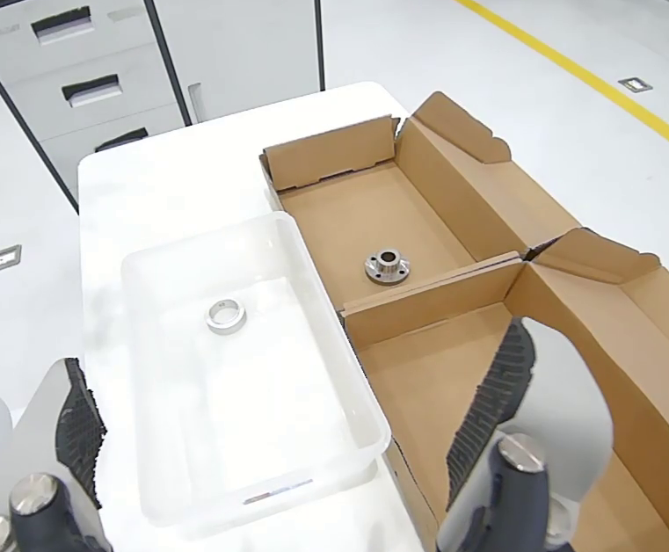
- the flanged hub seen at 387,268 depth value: 0.540 m.
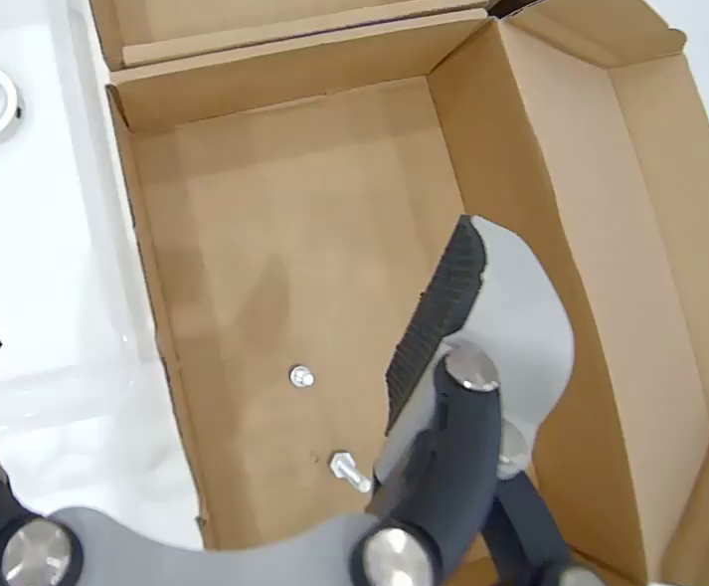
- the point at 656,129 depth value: 0.436 m.
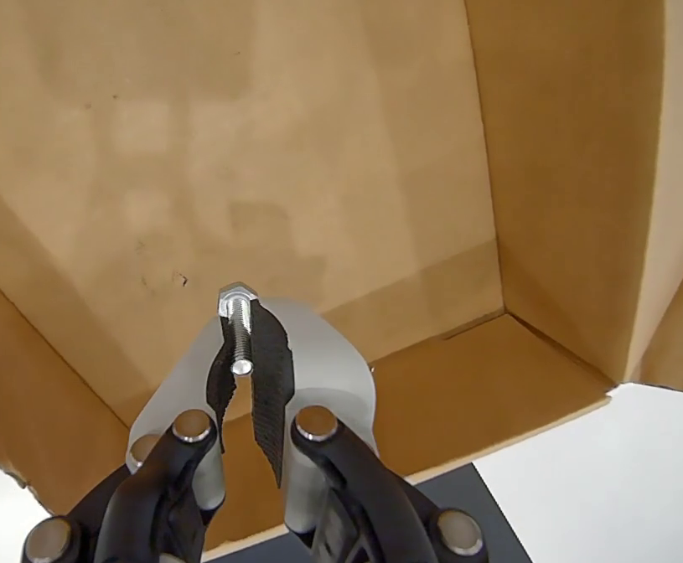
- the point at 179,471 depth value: 0.072 m.
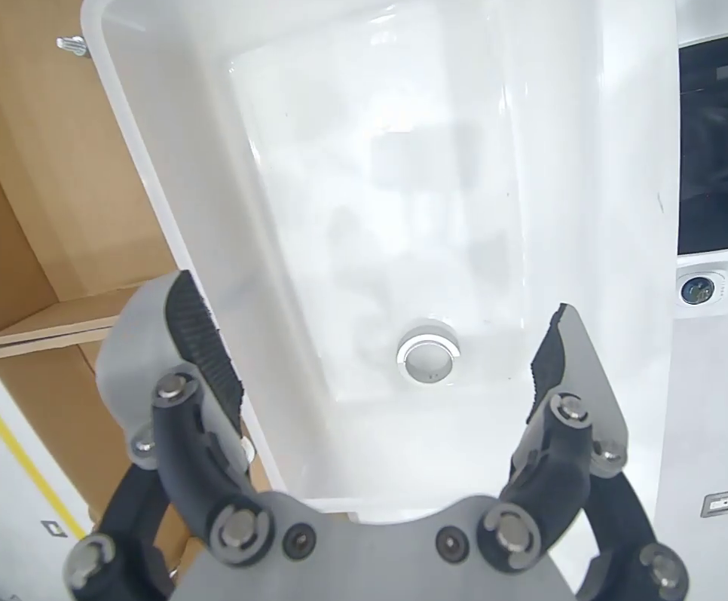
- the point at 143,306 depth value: 0.094 m.
